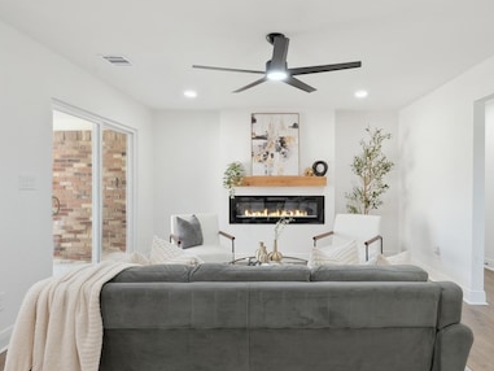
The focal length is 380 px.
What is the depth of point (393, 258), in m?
2.40
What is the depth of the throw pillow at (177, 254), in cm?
263.1
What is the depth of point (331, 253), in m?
2.59
